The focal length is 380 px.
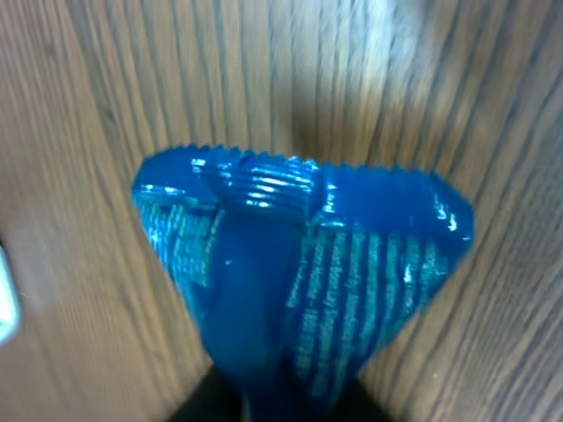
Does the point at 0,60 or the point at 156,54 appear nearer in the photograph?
the point at 156,54

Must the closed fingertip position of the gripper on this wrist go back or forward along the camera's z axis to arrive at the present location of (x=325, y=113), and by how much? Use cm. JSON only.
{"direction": "forward", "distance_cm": 3.5}

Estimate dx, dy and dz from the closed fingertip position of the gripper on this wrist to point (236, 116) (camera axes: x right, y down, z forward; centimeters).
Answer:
(-1.6, -7.0, 4.8)

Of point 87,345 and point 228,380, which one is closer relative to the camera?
point 228,380

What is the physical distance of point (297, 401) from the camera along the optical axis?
0.239ft

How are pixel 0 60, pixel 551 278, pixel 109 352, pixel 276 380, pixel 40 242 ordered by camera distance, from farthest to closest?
pixel 109 352
pixel 40 242
pixel 0 60
pixel 551 278
pixel 276 380

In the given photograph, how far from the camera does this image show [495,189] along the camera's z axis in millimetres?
121

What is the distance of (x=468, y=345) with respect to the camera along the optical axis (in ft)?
0.48

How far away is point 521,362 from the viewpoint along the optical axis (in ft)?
0.47

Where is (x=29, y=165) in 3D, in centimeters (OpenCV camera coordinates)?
(-13.2, -2.4, 19.8)

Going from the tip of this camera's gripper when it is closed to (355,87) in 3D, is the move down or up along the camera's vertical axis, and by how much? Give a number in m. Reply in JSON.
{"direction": "up", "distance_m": 0.075}

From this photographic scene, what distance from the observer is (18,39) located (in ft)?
0.54

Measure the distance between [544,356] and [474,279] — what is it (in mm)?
40

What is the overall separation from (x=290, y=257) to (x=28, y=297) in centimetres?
25.7

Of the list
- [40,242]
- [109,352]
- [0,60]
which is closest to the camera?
[0,60]

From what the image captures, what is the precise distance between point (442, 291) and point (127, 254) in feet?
0.50

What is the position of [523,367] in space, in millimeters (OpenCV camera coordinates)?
(92, 59, 143)

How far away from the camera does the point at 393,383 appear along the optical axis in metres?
0.17

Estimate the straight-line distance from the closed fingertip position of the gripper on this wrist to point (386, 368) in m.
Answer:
0.09

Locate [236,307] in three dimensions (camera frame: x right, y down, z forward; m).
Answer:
(-0.009, 0.019, 0.073)

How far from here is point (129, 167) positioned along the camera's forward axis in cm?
17.3

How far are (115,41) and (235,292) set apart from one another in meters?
0.12

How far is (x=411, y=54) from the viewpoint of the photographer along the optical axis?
0.11 m

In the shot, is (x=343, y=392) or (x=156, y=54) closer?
(x=343, y=392)

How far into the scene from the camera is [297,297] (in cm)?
7.3

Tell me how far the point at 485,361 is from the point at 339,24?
13.6 cm

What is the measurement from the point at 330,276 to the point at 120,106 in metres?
0.13
